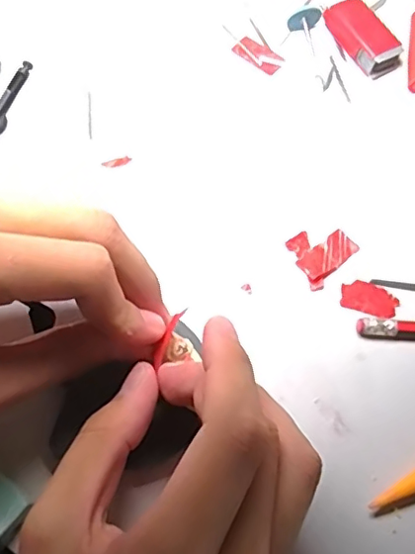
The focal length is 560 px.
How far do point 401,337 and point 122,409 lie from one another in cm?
13.0

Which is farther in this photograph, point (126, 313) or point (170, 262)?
point (170, 262)

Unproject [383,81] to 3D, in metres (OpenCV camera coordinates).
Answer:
(0.096, -0.106, 0.304)

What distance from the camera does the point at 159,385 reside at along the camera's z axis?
20.8cm

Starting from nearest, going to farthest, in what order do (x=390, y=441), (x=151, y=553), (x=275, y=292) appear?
(x=151, y=553) < (x=390, y=441) < (x=275, y=292)

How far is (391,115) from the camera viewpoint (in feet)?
0.978

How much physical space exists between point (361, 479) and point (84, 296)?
0.456ft

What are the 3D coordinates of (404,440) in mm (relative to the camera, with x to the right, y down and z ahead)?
(84, 69, 239)

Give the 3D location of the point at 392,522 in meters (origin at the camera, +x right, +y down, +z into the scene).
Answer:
(0.075, 0.099, 0.227)

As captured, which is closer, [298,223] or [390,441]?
[390,441]

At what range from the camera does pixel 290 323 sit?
10.15 inches

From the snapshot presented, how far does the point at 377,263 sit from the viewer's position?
0.266 m

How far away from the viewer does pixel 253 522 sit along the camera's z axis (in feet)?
0.538

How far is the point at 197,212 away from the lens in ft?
0.916

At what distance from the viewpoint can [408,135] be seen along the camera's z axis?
293 millimetres

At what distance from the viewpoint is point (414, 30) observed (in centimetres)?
30.9

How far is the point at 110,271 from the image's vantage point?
0.613 ft

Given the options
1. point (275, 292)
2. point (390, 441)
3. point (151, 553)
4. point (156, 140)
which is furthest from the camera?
point (156, 140)

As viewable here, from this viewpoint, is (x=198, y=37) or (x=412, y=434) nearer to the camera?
(x=412, y=434)

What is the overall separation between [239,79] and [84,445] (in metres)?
0.211

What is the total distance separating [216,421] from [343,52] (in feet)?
0.770

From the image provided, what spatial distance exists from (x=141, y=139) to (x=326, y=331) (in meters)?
0.136

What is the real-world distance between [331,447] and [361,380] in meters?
0.032
